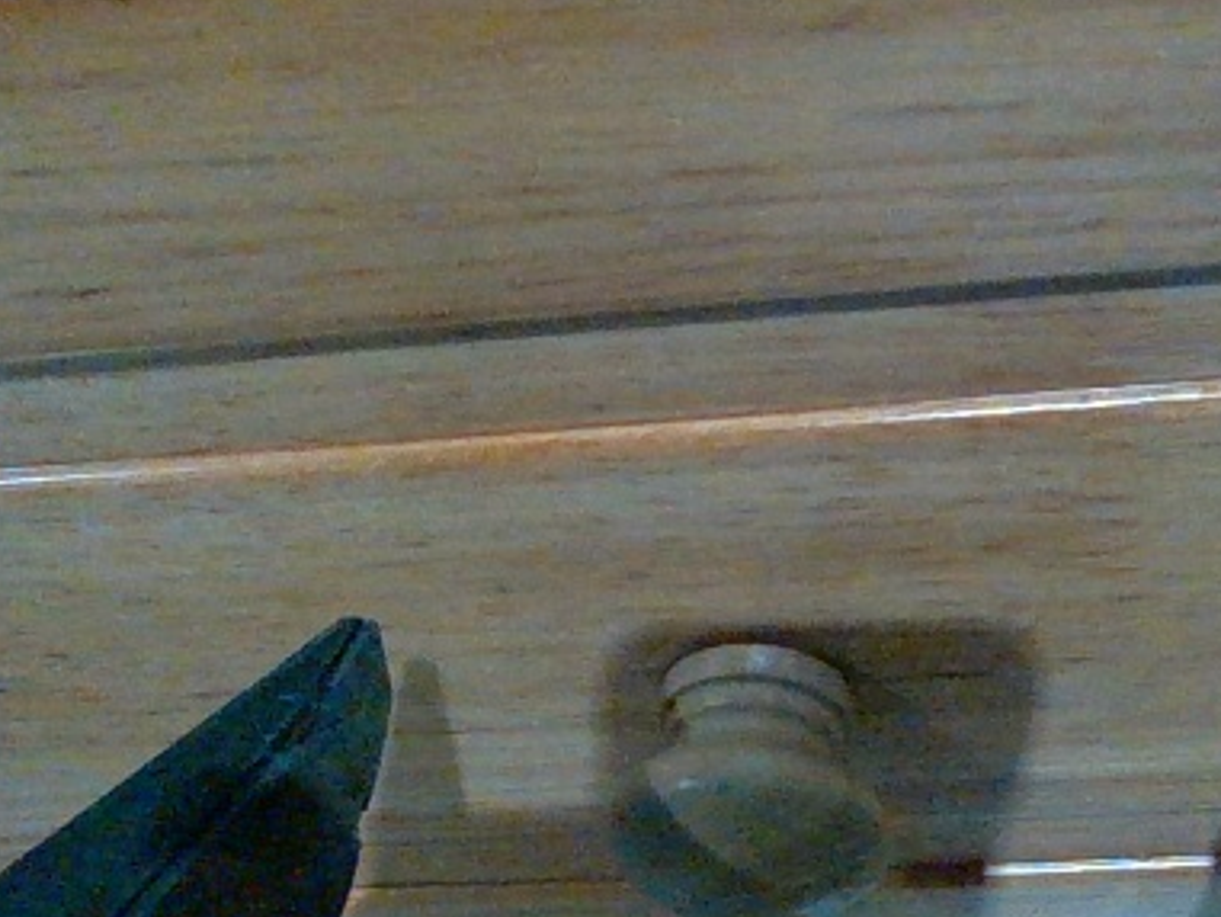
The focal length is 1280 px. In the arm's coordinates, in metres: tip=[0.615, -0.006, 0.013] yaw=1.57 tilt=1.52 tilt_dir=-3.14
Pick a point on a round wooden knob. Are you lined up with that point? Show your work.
Round wooden knob: at (751, 780)
Where the gripper would land if lowered vertically: (889, 675)
Offset right in the picture: about -0.012 m
Offset up in the picture: about -0.002 m
Picture right, in the arm's axes = (cos(yaw), sin(yaw)) = (cos(1.57), sin(1.57)) = (0.001, 1.000)
Picture up, in the arm's axes = (-sin(yaw), cos(yaw)) = (-1.000, 0.001)
Move = offset right * picture right + offset up * picture up = -0.012 * (0.001, 1.000) + (-0.002) * (-1.000, 0.001) = (0.002, -0.012) m
Goal = tip + move = (0.615, -0.006) + (0.002, -0.012) = (0.617, -0.018) m
Distance to move = sqrt(0.002^2 + (-0.012)^2) = 0.012 m
Lined up (within 0.02 m)? 0.012 < 0.02, so yes
